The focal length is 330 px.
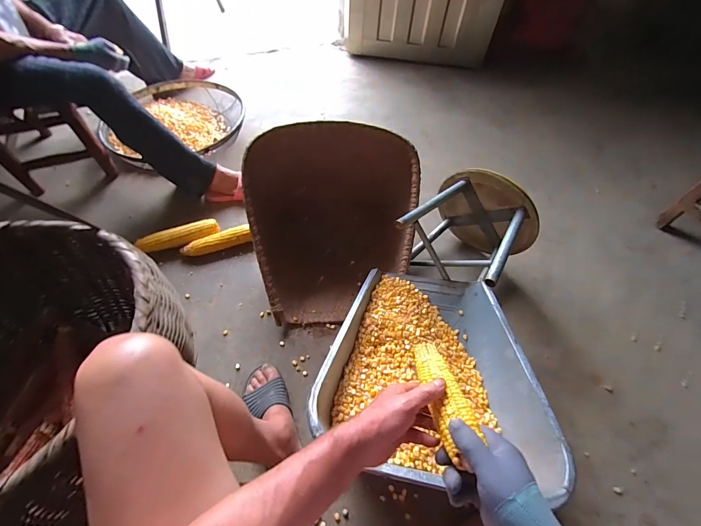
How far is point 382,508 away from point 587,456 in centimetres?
47.7

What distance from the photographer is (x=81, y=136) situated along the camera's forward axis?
1.041 m

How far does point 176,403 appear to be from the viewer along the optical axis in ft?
1.217

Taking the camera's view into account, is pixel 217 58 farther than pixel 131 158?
Yes

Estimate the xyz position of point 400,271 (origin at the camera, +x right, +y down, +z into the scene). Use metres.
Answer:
(0.137, 0.023, 0.895)

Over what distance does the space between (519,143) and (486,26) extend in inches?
24.58

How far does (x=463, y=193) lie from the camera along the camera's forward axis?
0.923 meters

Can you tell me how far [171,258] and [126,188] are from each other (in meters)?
0.377

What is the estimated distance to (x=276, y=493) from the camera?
317mm

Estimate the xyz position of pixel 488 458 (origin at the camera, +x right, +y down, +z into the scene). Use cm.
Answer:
(14.3, 20.3, 34.0)

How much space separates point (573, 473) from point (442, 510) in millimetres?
290

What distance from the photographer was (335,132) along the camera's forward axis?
2.821 feet

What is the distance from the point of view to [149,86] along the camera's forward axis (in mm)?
1345

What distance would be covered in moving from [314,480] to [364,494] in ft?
1.484

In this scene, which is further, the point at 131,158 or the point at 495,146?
the point at 495,146

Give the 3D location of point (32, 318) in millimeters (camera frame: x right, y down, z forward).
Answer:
(-714, 124, 738)

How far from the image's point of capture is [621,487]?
706 millimetres

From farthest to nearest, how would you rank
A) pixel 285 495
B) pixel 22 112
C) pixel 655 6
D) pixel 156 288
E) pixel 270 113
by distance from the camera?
pixel 655 6, pixel 270 113, pixel 22 112, pixel 156 288, pixel 285 495

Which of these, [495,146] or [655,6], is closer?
[495,146]

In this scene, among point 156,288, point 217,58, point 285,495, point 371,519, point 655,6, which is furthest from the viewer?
point 655,6

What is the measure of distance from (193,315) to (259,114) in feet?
3.125

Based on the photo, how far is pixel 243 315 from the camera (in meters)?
0.922

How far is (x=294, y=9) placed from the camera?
215.1 cm
